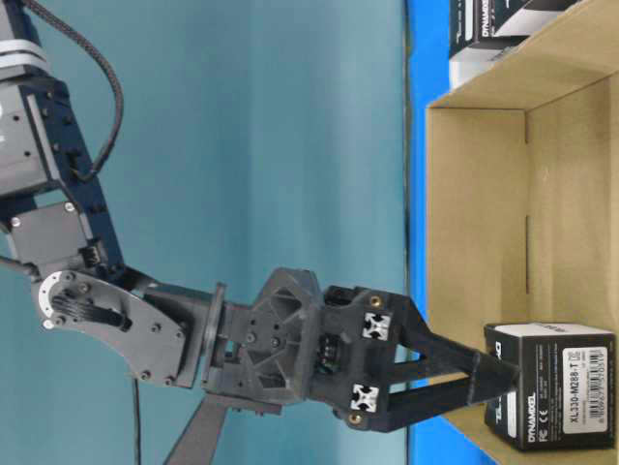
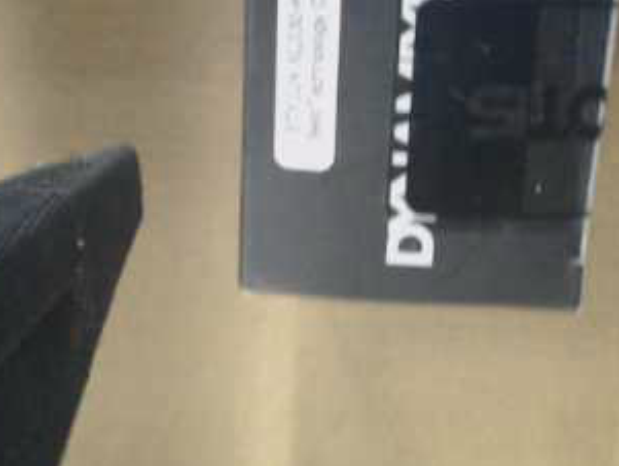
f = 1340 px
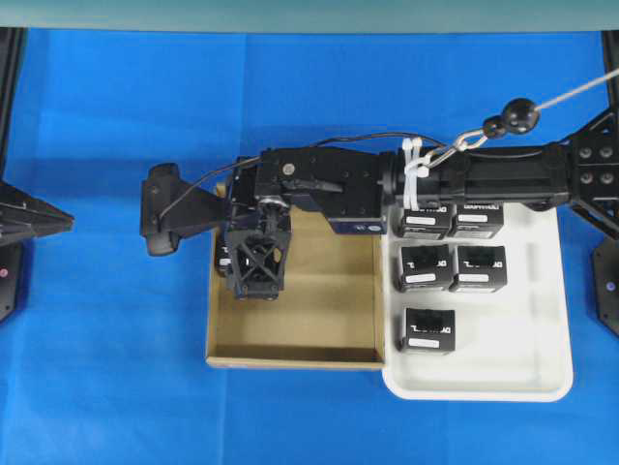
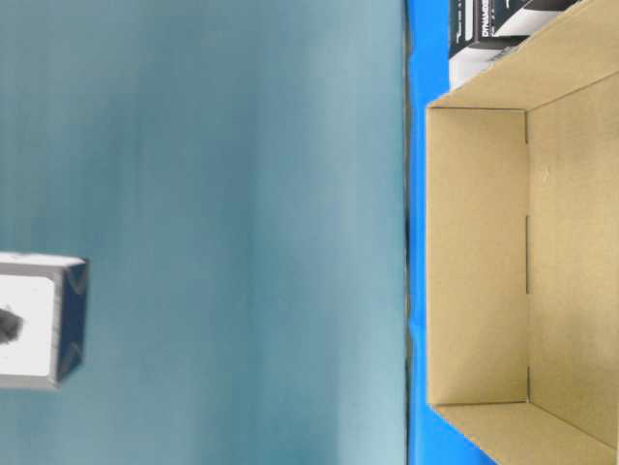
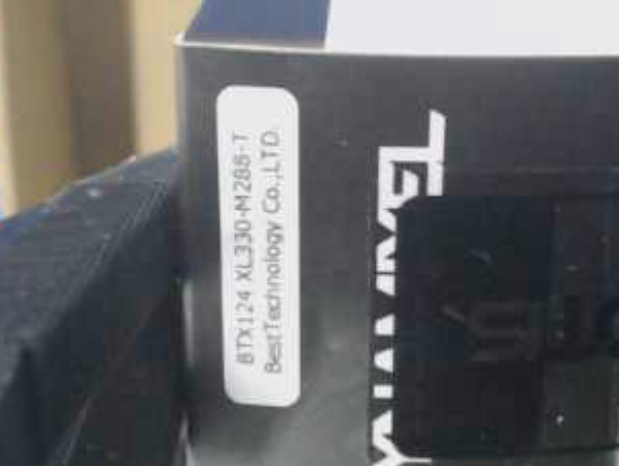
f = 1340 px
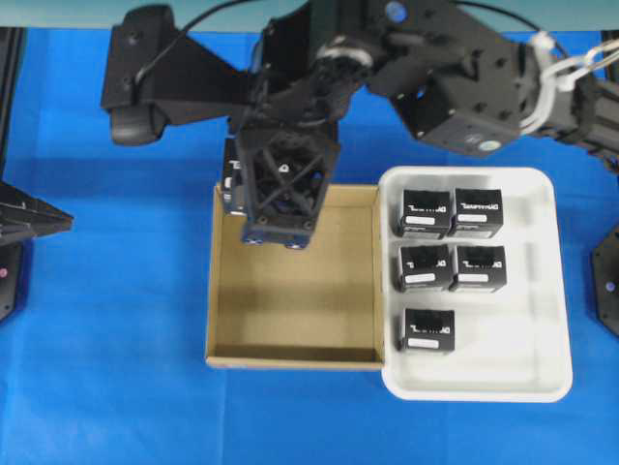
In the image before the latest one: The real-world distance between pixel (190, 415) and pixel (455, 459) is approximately 2.7 centimetres.
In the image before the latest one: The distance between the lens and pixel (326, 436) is 13.6 centimetres.
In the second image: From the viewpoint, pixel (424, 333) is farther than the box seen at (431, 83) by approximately 7.2 centimetres.
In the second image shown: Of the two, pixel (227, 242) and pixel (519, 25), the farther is pixel (227, 242).
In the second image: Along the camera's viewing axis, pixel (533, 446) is 24.6 centimetres out.
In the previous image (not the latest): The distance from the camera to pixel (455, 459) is 13.6 centimetres.
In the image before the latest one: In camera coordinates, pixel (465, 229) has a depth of 12.6 centimetres.
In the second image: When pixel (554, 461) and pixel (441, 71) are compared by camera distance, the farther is pixel (554, 461).
